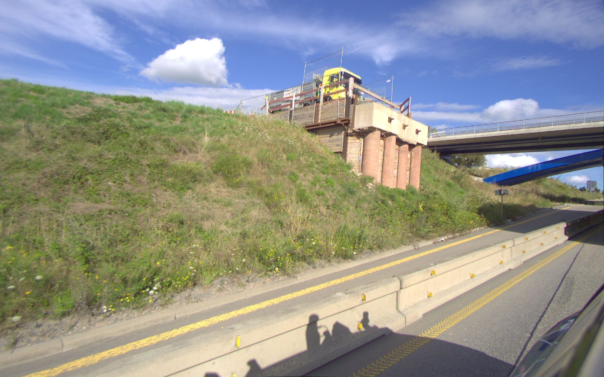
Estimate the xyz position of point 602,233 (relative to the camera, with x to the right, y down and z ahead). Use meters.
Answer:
(10.09, 1.55, 10.34)

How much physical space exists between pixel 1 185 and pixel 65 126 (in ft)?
12.2

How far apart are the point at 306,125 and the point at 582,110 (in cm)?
2959

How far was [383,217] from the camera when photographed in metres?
8.86

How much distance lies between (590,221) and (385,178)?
8.56 meters

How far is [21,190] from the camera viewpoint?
6.71 metres

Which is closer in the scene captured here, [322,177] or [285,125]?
[322,177]

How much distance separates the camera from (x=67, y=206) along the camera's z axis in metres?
7.05

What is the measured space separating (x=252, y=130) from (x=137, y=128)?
5182mm

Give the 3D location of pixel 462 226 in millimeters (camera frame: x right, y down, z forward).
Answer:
(5169, 1275, 9817)

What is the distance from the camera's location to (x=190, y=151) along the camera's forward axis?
11223 millimetres

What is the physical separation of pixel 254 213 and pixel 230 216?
70 centimetres

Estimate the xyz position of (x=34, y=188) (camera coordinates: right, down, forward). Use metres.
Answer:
(-5.91, 0.08, 6.99)

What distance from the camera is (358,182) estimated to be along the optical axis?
15.2 m

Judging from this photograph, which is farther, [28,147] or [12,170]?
[28,147]

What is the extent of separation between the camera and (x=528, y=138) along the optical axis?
35898mm

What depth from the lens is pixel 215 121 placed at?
14.7 m

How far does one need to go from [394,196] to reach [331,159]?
3691 mm

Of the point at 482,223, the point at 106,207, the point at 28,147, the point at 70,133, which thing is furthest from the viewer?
the point at 482,223

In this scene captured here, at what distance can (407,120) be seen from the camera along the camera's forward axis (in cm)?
1828

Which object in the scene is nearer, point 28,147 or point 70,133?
point 28,147

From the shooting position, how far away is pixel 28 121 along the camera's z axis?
10496mm

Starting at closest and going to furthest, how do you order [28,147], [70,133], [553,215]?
[28,147] → [70,133] → [553,215]
